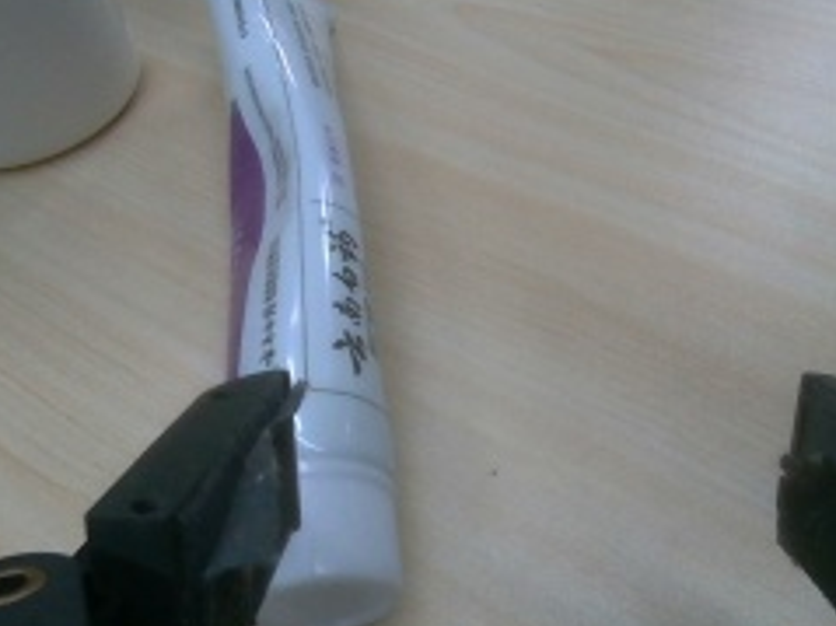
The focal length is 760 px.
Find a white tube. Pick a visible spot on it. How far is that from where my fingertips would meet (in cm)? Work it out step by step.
Where the fingertips would meet: pixel (531, 411), depth ≈ 11.2 cm
White tube: pixel (299, 299), depth ≈ 13.5 cm
Ahead = object depth - fingertip depth = 13.5 - 11.2 = 2.3 cm
Right of the fingertips ≈ -3.9 cm
Down from the fingertips ≈ -1.9 cm
Total distance = √(ahead² + right² + down²) = √(2.3² + (-3.9)² + (-1.9)²) = 4.9 cm
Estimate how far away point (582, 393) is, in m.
0.156
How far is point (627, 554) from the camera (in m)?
0.137
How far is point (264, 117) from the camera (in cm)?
16.8
